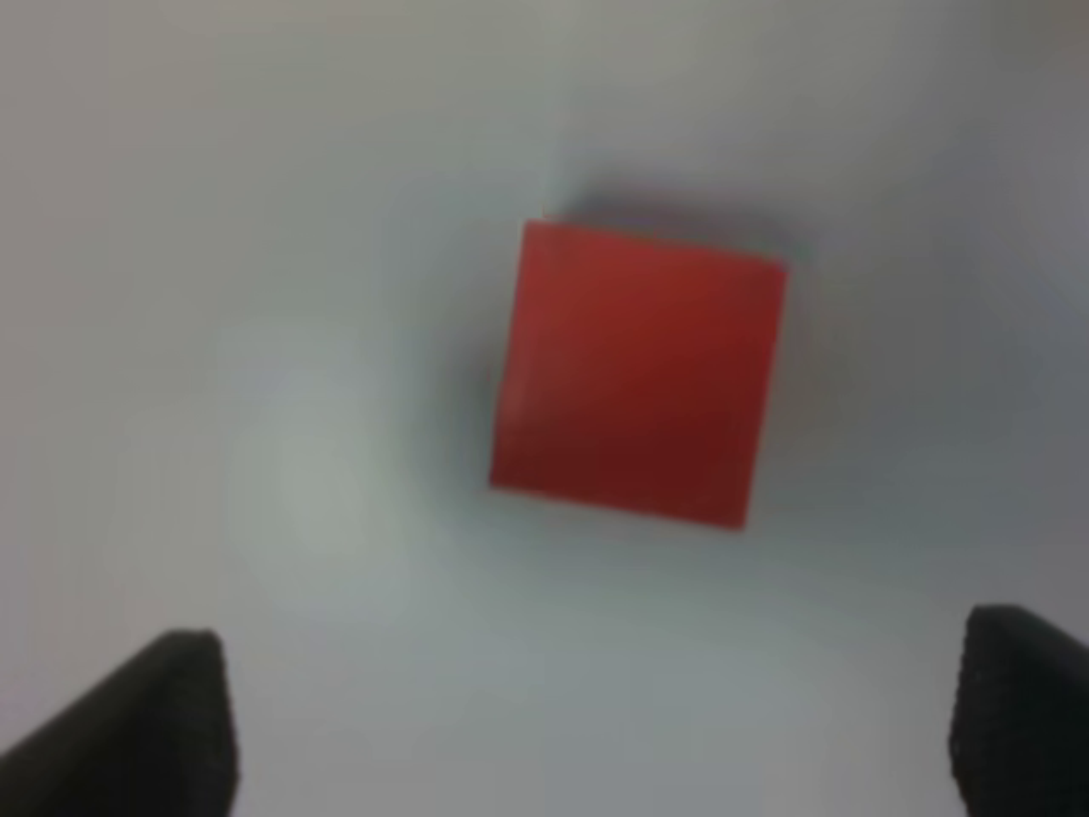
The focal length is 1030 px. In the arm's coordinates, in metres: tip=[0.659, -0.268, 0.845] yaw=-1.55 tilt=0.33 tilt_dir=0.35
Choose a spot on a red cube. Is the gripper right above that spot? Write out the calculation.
Red cube: pixel (638, 375)
Spot straight below the gripper: (591, 532)
Offset right in the image ≈ 0.008 m
Offset up in the image ≈ 0.032 m
Image right, in the arm's axes = (cos(yaw), sin(yaw)) = (cos(-1.55), sin(-1.55)) = (0.021, -1.000)
Image up, in the arm's axes = (-sin(yaw), cos(yaw)) = (1.000, 0.021)
Move = offset right * image right + offset up * image up = 0.008 * (0.021, -1.000) + 0.032 * (1.000, 0.021) = (0.032, -0.007) m
Goal = tip + move = (0.659, -0.268) + (0.032, -0.007) = (0.691, -0.275) m
Distance to move = sqrt(0.032^2 + (-0.007)^2) = 0.033 m
Lined up (within 0.02 m)? 0.033 >= 0.02, so no
